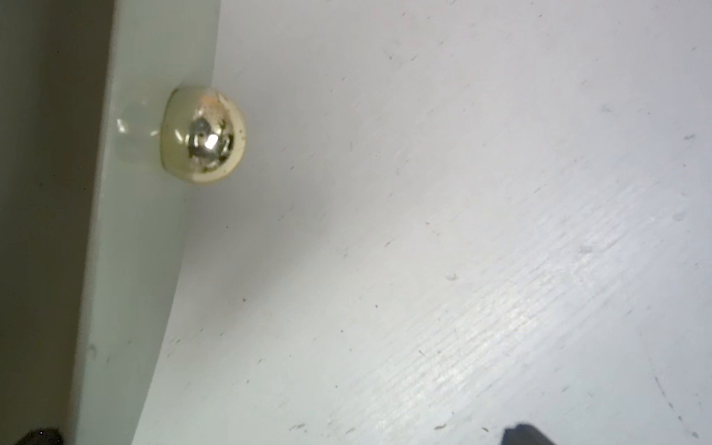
**Question:** depth from camera for the spot at (514, 131)
**Answer:** roughly 6.9 inches

**Question:** The spot at (662, 153) is how far from the camera?
**Answer:** roughly 7.2 inches

**Question:** The spot at (409, 84) — depth?
**Answer:** roughly 6.7 inches

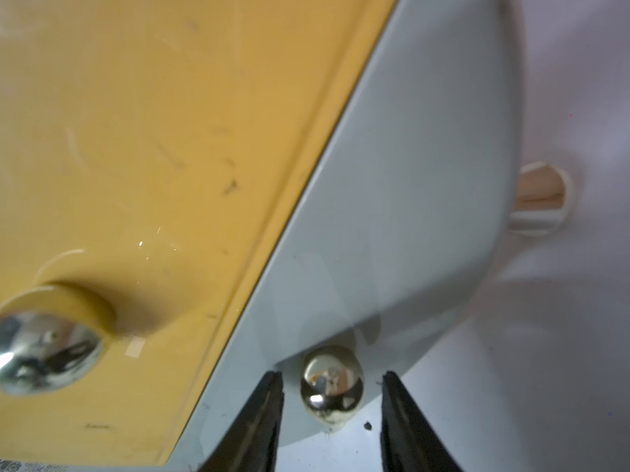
**Question:** depth from camera for the spot at (612, 378)
**Answer:** roughly 2.9 inches

**Question:** The spot at (612, 343) is how far from the camera?
**Answer:** roughly 3.0 inches

**Question:** The spot at (479, 378) — depth?
**Answer:** roughly 4.2 inches

